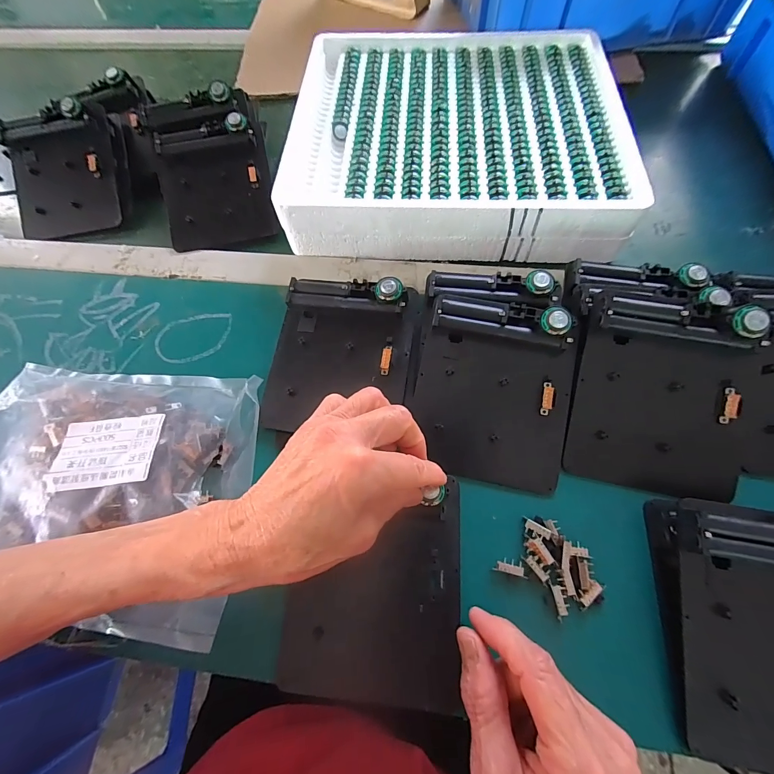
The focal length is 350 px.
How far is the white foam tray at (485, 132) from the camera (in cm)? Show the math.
Opposite edges: (272, 191), (654, 194)
Actual span: about 40.5 cm
Apparent span = sqrt((654 - 272)^2 + (194 - 191)^2) = 382 px
Depth = focal length * actual span / apparent span = 350 * 40.5 / 382 = 37.1 cm
